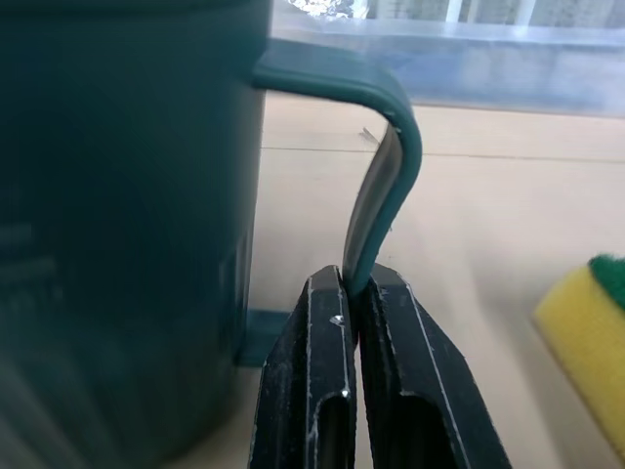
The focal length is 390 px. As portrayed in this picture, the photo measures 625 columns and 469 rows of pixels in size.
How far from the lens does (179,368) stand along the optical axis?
0.253 feet

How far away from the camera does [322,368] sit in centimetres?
6.1

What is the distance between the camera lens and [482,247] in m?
0.17

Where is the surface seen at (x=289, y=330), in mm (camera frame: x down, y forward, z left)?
(17, 68, 3)

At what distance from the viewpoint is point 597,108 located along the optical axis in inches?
11.58

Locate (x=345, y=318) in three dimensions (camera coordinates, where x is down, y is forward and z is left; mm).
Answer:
(15, 70, -7)

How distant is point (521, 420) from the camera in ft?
0.36

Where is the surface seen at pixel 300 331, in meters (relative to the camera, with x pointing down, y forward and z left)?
(0.017, 0.068, 0.001)

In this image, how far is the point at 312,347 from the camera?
0.210ft

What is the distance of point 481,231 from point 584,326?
0.07 meters

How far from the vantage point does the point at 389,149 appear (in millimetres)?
67

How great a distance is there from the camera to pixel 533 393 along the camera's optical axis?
0.12 meters

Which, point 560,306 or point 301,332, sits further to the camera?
point 560,306

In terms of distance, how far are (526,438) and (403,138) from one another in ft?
0.31

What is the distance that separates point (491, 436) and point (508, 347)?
0.09m

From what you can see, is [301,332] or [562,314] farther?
[562,314]

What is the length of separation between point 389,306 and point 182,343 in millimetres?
40

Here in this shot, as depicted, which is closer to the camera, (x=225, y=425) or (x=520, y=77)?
(x=225, y=425)

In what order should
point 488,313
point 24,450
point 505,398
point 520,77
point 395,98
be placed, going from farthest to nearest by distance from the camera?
point 520,77
point 488,313
point 505,398
point 24,450
point 395,98

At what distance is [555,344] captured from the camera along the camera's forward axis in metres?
0.13

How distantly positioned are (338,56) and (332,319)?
0.149ft

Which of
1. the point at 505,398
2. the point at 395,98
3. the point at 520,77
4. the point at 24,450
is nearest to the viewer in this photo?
the point at 395,98
